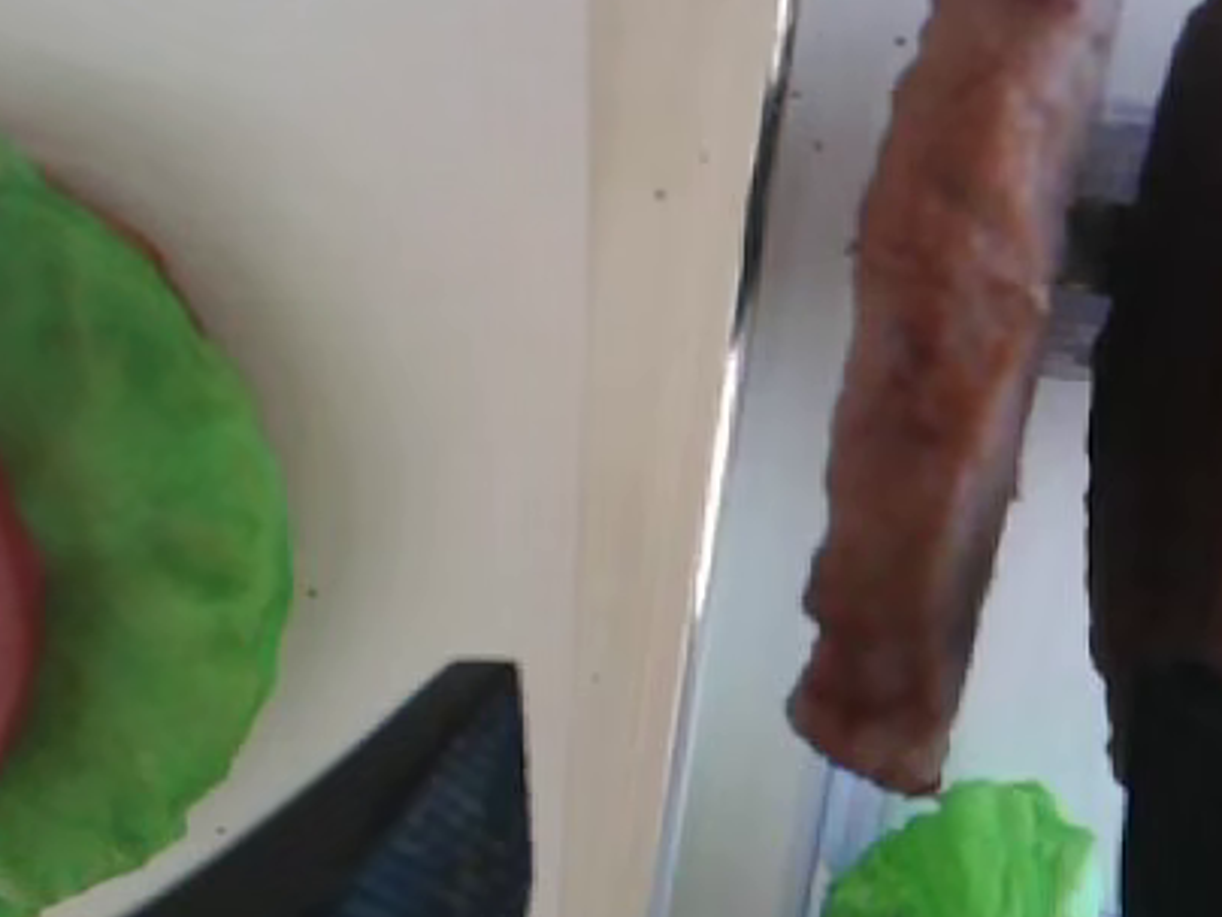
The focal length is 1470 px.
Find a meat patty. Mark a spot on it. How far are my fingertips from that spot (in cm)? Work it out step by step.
Where the fingertips would meet: pixel (823, 759), depth ≈ 12.2 cm
Meat patty: pixel (996, 95), depth ≈ 11.5 cm
Ahead = object depth − fingertip depth = 11.5 − 12.2 = -0.7 cm
Right of the fingertips ≈ 1.4 cm
Down from the fingertips ≈ -5.3 cm
Straight-line distance = √(ahead² + right² + down²) = √((-0.7)² + 1.4² + (-5.3)²) = 5.5 cm
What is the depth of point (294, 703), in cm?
23.1
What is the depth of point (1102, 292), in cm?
19.7
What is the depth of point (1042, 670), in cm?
22.6
